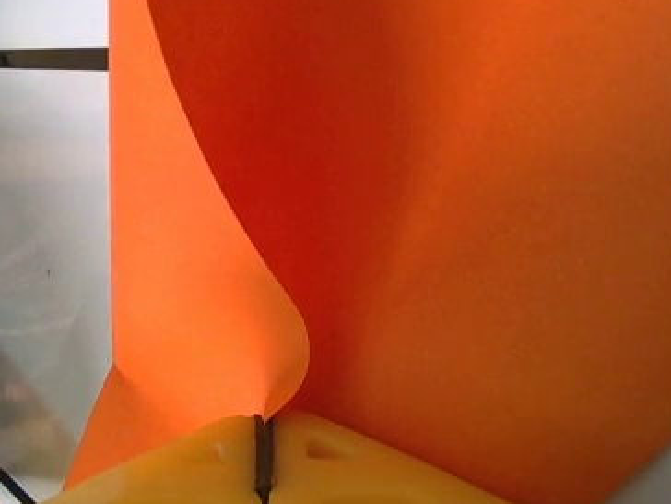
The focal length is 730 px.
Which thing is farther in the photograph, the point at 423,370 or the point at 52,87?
the point at 52,87

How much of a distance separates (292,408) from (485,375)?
0.089 feet

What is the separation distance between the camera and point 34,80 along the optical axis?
0.138 meters

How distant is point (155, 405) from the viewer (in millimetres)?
115

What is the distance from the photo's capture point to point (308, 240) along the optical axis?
0.284 ft

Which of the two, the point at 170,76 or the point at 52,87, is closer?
the point at 170,76

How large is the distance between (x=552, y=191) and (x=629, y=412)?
2.1 centimetres

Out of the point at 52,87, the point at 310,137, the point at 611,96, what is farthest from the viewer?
the point at 52,87

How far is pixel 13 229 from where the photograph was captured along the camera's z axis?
15.3cm

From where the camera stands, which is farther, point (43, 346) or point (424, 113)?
point (43, 346)

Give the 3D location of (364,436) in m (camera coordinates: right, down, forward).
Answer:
(0.003, 0.021, 0.085)

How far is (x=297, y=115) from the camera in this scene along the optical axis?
0.276 ft

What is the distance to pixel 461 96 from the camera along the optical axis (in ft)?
0.235

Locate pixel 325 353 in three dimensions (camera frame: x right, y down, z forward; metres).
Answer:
(-0.001, 0.012, 0.088)

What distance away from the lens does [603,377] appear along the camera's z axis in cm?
7.0

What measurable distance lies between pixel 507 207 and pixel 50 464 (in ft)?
0.408

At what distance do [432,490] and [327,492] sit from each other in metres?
0.010

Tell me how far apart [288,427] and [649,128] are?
0.050 meters

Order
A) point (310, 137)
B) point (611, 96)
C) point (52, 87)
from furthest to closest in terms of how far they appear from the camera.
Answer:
point (52, 87)
point (310, 137)
point (611, 96)

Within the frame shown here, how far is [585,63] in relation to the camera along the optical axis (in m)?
0.064

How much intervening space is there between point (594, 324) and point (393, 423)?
27mm

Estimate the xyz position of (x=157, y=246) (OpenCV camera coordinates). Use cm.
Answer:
(-2.6, -0.1, 10.3)

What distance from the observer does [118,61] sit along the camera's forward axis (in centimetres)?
10.4
